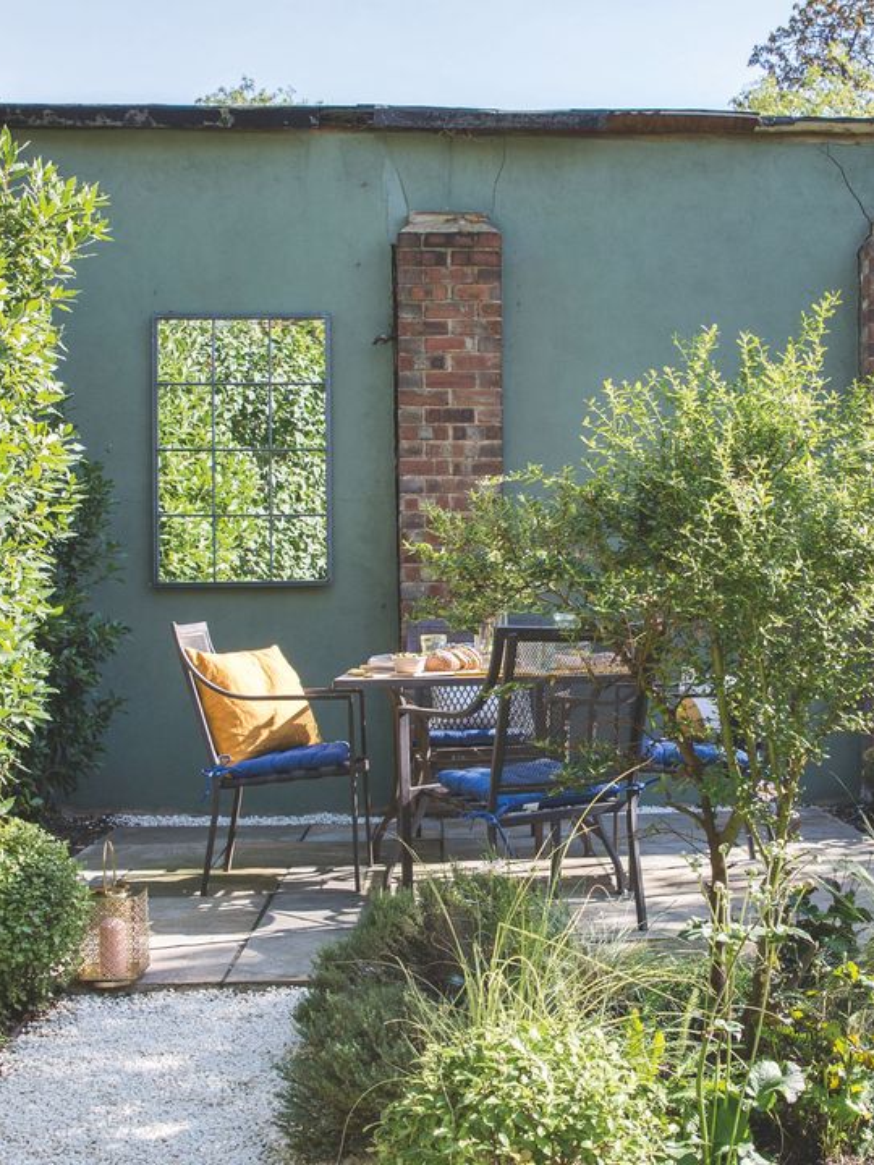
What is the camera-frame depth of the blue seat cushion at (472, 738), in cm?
550.8
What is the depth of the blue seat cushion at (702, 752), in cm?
493.8
